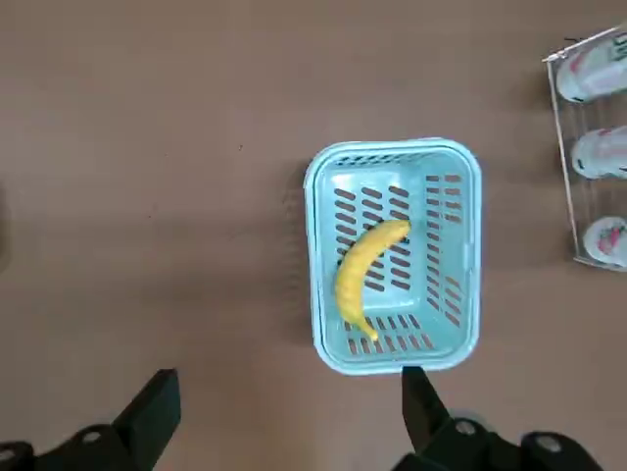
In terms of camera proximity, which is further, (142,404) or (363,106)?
(363,106)

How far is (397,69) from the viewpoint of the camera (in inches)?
21.90

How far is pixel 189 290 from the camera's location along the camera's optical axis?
0.595 metres

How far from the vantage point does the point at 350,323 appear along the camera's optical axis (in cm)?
55.6

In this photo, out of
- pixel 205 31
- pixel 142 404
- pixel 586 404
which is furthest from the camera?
pixel 586 404

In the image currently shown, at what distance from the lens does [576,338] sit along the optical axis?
2.047 feet

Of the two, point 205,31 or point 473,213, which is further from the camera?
point 205,31

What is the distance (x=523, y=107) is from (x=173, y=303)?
2.024 feet

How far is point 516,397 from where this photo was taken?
636 mm

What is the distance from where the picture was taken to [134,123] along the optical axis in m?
0.557

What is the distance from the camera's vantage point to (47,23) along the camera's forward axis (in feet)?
1.752

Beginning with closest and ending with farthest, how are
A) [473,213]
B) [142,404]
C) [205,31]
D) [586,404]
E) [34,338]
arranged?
[142,404] < [473,213] < [205,31] < [34,338] < [586,404]

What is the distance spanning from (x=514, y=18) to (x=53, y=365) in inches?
35.01

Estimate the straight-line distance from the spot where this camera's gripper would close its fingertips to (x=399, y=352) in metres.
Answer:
0.355

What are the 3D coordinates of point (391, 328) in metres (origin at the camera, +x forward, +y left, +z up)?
(0.543, -0.110, -0.130)

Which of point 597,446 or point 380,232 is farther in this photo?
point 597,446

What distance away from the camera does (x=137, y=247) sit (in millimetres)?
583

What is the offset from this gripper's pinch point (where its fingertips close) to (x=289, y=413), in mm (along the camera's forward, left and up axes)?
(473, 34, -239)

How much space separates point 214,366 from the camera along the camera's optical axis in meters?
0.613

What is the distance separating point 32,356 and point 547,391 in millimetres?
848

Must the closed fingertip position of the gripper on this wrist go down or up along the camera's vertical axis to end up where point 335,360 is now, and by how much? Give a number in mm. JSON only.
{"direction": "down", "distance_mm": 94}

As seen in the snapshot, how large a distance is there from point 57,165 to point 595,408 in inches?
37.56

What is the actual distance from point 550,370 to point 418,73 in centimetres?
52.9

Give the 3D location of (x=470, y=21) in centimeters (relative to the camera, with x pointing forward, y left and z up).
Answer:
(55.0, -22.8, 31.6)

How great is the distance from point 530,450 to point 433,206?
1.534 feet

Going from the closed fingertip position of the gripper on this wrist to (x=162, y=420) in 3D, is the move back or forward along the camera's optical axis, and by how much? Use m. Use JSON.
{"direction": "back", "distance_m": 0.032}

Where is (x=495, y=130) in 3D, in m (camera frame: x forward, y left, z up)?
(0.572, -0.274, 0.163)
